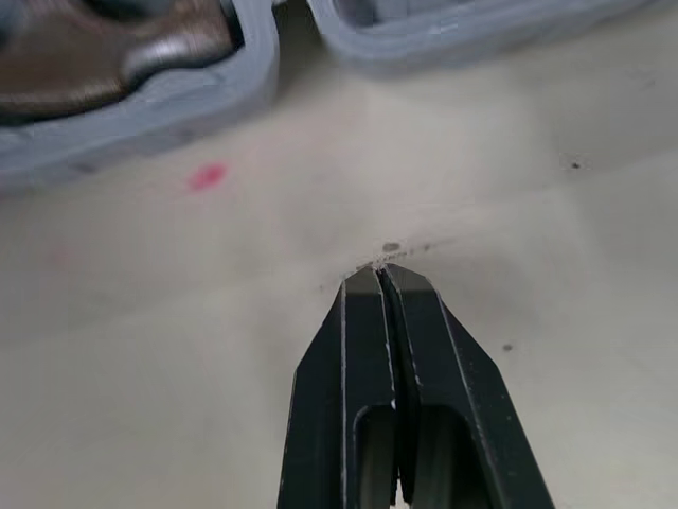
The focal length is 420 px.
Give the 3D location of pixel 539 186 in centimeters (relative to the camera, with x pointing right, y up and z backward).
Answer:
(5.0, 1.7, -10.3)

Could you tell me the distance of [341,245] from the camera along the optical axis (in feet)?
0.344

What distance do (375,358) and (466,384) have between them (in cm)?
1.4

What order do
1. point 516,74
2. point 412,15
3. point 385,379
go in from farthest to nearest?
point 516,74
point 412,15
point 385,379

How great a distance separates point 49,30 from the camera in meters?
0.086

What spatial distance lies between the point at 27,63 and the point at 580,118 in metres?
0.126

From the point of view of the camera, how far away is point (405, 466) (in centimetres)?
6.4

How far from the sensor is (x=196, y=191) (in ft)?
0.346

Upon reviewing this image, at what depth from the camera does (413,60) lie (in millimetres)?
88

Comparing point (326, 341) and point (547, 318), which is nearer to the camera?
point (326, 341)

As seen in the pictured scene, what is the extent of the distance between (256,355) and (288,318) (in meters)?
0.012

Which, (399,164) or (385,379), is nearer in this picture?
(385,379)

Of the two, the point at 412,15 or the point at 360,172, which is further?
the point at 360,172

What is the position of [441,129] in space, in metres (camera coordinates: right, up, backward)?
(0.025, 0.031, -0.103)

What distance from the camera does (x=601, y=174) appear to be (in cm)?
10.2

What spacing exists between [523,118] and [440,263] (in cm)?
4.2

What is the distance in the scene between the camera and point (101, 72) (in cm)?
8.4

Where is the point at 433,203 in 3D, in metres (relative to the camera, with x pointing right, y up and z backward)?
(0.023, 0.013, -0.104)

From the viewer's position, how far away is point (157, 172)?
105 millimetres

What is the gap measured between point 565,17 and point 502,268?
0.057 metres

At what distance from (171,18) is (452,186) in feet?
0.240

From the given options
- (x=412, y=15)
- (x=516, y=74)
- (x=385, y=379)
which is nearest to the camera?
(x=385, y=379)

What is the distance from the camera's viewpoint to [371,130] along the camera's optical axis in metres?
0.104
